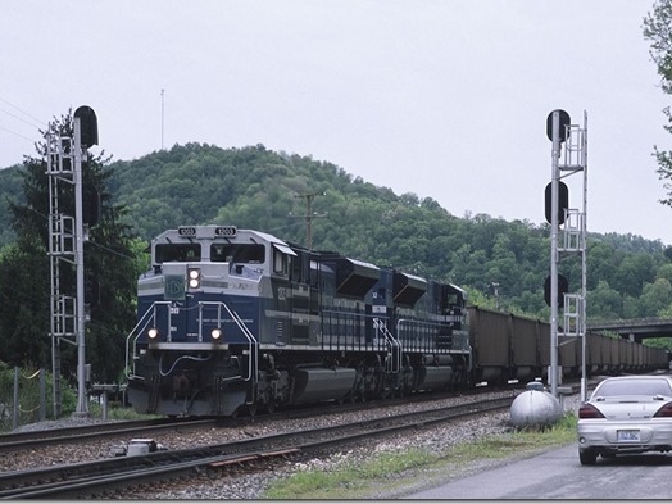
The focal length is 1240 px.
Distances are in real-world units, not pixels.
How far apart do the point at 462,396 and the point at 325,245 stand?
2693cm

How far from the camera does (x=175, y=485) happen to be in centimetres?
1622

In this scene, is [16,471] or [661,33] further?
[661,33]

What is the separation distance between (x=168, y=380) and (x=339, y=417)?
5.05m

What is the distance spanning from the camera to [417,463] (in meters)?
19.1

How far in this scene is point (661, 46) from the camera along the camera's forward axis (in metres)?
42.5

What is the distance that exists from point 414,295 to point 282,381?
1267 centimetres

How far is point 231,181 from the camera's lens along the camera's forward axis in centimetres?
5367

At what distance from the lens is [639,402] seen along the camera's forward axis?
18.4 metres

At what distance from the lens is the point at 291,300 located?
99.0 ft

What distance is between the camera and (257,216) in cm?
4432

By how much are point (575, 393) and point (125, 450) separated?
104ft

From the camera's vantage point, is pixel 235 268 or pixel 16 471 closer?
pixel 16 471

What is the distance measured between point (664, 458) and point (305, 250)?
14121 millimetres

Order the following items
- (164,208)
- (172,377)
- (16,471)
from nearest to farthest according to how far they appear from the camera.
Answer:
(16,471) → (172,377) → (164,208)

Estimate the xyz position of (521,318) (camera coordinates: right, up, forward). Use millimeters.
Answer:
(8596, -3094, 57209)

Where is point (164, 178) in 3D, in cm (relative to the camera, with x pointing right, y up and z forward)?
(-834, 356, 6047)

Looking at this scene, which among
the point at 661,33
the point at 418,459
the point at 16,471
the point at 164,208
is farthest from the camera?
the point at 164,208

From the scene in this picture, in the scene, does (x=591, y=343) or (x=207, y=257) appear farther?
(x=591, y=343)

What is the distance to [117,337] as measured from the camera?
2350 inches

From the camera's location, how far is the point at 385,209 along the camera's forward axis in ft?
242

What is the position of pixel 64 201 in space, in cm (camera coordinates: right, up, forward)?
(-1239, 228, 5677)

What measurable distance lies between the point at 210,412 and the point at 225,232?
411 cm
